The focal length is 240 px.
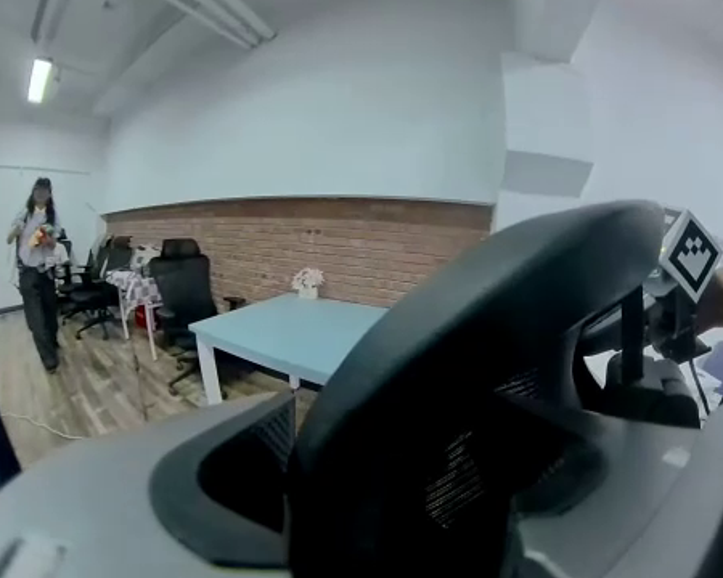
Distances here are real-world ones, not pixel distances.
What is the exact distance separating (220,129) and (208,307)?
1.539 m

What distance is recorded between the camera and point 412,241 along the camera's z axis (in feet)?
4.631

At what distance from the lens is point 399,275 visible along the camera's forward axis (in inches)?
58.02

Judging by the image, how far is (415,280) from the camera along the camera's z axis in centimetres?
144.5

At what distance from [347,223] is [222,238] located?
1.215 meters

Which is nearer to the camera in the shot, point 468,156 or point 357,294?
point 468,156

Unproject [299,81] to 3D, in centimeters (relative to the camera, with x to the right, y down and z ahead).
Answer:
(-46.3, -144.3, 135.0)

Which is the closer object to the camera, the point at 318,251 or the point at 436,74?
the point at 436,74

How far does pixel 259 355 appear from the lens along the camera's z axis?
0.875m

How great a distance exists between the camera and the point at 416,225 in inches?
54.51

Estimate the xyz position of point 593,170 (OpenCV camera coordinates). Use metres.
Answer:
(1.189, -0.608, 0.845)

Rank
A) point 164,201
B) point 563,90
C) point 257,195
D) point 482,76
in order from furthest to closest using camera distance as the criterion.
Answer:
point 164,201 → point 257,195 → point 482,76 → point 563,90

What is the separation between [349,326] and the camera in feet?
3.916

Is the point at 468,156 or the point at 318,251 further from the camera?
the point at 318,251

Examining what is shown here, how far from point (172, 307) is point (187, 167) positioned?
1.285 meters

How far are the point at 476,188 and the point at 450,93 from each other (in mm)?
577

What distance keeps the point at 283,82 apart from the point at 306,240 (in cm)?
119.3

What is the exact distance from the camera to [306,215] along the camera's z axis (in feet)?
5.366

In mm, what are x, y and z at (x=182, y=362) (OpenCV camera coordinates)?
(-1611, 662, 1898)

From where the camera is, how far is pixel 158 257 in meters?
1.710

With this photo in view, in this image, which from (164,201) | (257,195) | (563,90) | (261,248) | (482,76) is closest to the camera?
(563,90)

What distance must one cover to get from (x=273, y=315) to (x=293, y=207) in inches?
32.34

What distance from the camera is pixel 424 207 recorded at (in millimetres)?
1348
